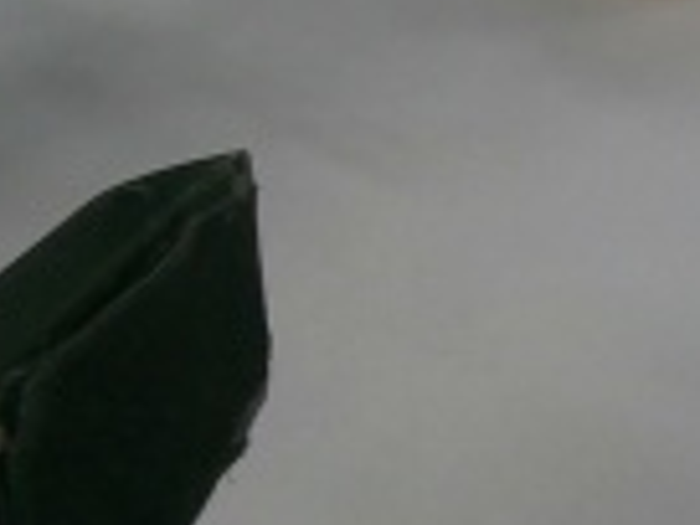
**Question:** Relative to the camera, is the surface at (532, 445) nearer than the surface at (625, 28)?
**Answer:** yes

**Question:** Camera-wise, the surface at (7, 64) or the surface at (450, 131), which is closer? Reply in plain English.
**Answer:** Of the surface at (7, 64) and the surface at (450, 131), the one in front from the camera's view is the surface at (450, 131).

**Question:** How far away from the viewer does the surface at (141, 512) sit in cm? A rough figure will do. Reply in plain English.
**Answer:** Judging by eye, the surface at (141, 512) is 8 centimetres from the camera.

